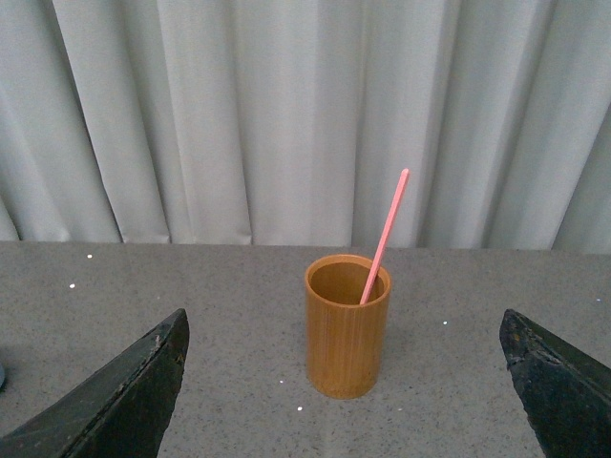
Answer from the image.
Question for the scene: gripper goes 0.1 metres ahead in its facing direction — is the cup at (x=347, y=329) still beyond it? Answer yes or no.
yes
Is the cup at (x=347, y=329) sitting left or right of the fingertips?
right
